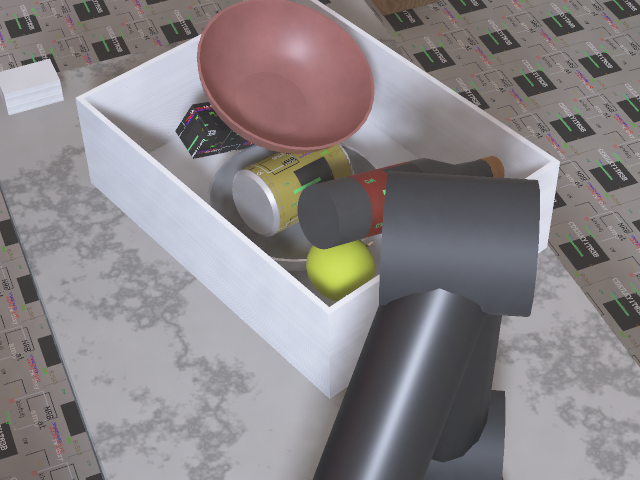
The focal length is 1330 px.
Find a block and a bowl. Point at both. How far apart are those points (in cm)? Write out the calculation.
Block: pixel (30, 87), depth ≈ 153.5 cm
Bowl: pixel (284, 76), depth ≈ 141.9 cm
Gap across the image ≈ 29.6 cm
Depth gap = 153.5 - 141.9 = 11.6 cm
Total distance = √(gap across the image² + depth gap²) = √(29.6² + 11.6²) = 31.8 cm
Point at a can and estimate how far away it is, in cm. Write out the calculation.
Position in the image: (282, 186)
Opposite edges: (238, 211), (348, 156)
Size in the image = √((348 - 238)² + (211 - 156)²) = 123 px
True size ≈ 12.7 cm
Depth = focal length · true size / size in the image = 1330 · 12.7 / 123 = 137.3 cm
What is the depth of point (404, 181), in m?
0.859
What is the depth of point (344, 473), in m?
0.860
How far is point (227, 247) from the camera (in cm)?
126.3
